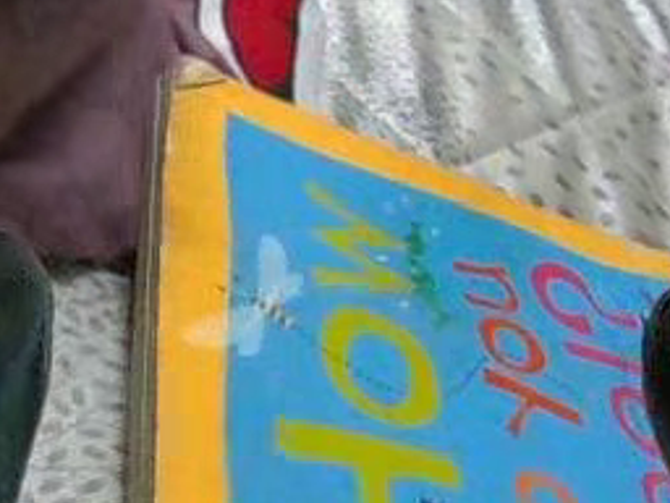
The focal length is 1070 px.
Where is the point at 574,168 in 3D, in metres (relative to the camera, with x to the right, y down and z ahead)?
(0.084, -0.029, 0.379)

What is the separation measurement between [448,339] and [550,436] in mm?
34

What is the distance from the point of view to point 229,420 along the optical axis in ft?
0.685

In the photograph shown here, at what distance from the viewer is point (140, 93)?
0.777 ft

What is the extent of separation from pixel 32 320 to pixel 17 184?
121 mm

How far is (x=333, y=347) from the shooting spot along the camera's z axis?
23.9 centimetres

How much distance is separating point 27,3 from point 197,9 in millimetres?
118

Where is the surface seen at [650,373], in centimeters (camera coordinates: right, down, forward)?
(3.0, 1.2, 10.4)

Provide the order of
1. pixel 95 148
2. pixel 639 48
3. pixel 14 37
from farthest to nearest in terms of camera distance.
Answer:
pixel 639 48, pixel 95 148, pixel 14 37

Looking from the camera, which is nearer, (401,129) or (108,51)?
(108,51)

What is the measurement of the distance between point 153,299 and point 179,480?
0.142ft

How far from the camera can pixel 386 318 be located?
0.838 ft

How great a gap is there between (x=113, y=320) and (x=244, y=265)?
0.107 feet

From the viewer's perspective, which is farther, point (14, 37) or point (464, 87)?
point (464, 87)

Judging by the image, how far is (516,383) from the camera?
26.8 centimetres

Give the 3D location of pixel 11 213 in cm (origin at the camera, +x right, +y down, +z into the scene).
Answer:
(-6.5, -0.8, 21.1)

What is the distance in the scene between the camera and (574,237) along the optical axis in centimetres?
33.0

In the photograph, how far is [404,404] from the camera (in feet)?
0.787

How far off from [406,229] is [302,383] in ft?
0.239

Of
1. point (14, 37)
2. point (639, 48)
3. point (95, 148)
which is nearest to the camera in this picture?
point (14, 37)

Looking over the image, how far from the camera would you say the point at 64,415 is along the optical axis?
0.202 meters

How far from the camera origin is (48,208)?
0.218 metres

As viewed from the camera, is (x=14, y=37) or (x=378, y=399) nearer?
(x=14, y=37)
